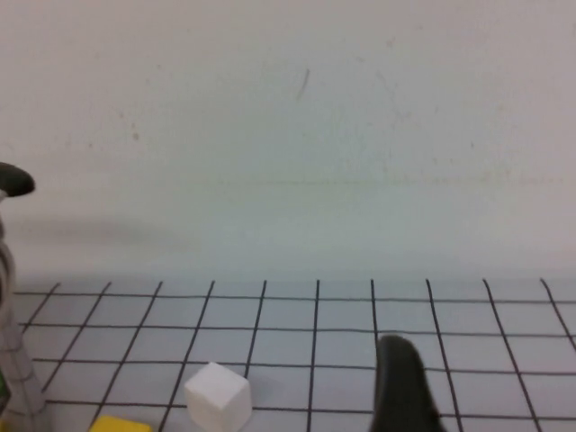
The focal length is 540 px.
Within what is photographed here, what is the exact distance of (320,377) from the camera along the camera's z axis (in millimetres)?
407

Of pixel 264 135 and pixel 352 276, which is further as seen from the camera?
pixel 352 276

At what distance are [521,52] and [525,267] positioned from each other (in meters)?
0.194

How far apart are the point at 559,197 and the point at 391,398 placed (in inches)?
17.22

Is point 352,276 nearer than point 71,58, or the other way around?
point 71,58

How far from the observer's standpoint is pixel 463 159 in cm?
45.6

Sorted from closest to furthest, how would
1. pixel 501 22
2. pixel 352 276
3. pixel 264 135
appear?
1. pixel 501 22
2. pixel 264 135
3. pixel 352 276

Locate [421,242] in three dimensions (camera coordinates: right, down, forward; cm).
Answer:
(12.3, 1.3, 49.6)

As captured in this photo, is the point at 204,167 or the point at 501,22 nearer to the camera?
the point at 501,22

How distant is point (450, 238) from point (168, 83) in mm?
277

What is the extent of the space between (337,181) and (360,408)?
7.49 inches

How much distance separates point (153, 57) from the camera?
0.429 m

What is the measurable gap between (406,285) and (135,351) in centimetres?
24.4

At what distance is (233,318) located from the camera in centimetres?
46.9

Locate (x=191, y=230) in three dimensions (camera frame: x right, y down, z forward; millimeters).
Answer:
(-88, 3, 505)

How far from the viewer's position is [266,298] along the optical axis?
493 millimetres

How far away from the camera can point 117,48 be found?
426 mm

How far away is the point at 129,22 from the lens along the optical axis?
41.7 cm

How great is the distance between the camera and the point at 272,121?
0.451 meters

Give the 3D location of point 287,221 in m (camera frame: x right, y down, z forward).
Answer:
(0.001, -0.005, 0.496)

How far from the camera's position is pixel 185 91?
1.445ft

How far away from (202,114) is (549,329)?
0.330 m

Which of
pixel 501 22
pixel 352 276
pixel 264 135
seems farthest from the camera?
pixel 352 276
